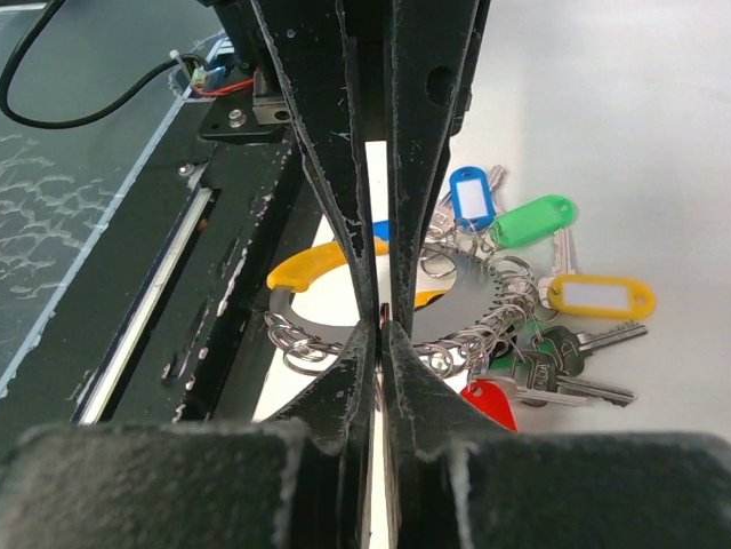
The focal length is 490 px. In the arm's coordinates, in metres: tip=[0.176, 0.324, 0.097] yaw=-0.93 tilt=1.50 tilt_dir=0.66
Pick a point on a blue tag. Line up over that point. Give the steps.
Blue tag: at (470, 177)
Spot straight below the gripper: (429, 425)
Offset right in the image ≈ 0.033 m
Offset up in the image ≈ 0.133 m
Image right, in the arm's axes = (cos(yaw), sin(yaw)) = (cos(-0.93), sin(-0.93)) = (0.598, -0.802)
Image up, in the arm's axes = (-sin(yaw), cos(yaw)) = (0.802, 0.598)
Move = offset right · image right + offset up · image up = 0.033 · (0.598, -0.802) + 0.133 · (0.802, 0.598) = (0.126, 0.053) m
New position = tip + move = (0.176, 0.324) + (0.126, 0.053) = (0.302, 0.377) m
Length of the move = √(0.126² + 0.053²) = 0.137 m
Lined up before moving (within 0.02 m)? 0.137 ≥ 0.02, so no
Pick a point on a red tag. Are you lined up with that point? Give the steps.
Red tag: at (482, 394)
Spot straight below the gripper: (429, 425)
Offset right in the image ≈ 0.026 m
Offset up in the image ≈ 0.003 m
Image right, in the arm's axes = (cos(yaw), sin(yaw)) = (cos(-0.93), sin(-0.93)) = (0.598, -0.802)
Image up, in the arm's axes = (-sin(yaw), cos(yaw)) = (0.802, 0.598)
Move = offset right · image right + offset up · image up = 0.026 · (0.598, -0.802) + 0.003 · (0.802, 0.598) = (0.018, -0.019) m
New position = tip + move = (0.176, 0.324) + (0.018, -0.019) = (0.194, 0.305) m
Length of the move = √(0.018² + (-0.019)²) = 0.026 m
Lined up (within 0.02 m)? 0.026 ≥ 0.02, so no
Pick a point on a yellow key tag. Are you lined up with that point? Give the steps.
Yellow key tag: at (584, 294)
Spot straight below the gripper: (429, 425)
Offset right in the image ≈ 0.080 m
Offset up in the image ≈ 0.057 m
Image right, in the arm's axes = (cos(yaw), sin(yaw)) = (cos(-0.93), sin(-0.93)) = (0.598, -0.802)
Image up, in the arm's axes = (-sin(yaw), cos(yaw)) = (0.802, 0.598)
Move = offset right · image right + offset up · image up = 0.080 · (0.598, -0.802) + 0.057 · (0.802, 0.598) = (0.094, -0.030) m
New position = tip + move = (0.176, 0.324) + (0.094, -0.030) = (0.270, 0.294) m
Length of the move = √(0.094² + (-0.030)²) = 0.099 m
Lined up (within 0.02 m)? 0.099 ≥ 0.02, so no
